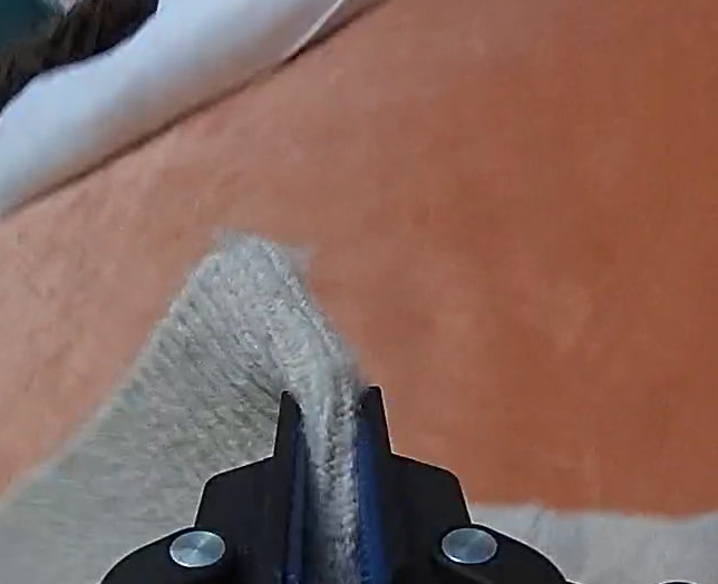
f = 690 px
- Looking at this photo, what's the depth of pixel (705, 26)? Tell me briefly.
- Roughly 50.6 cm.
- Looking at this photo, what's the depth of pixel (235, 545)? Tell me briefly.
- Roughly 8.4 cm.
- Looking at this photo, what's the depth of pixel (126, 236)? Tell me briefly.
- Roughly 77.0 cm.
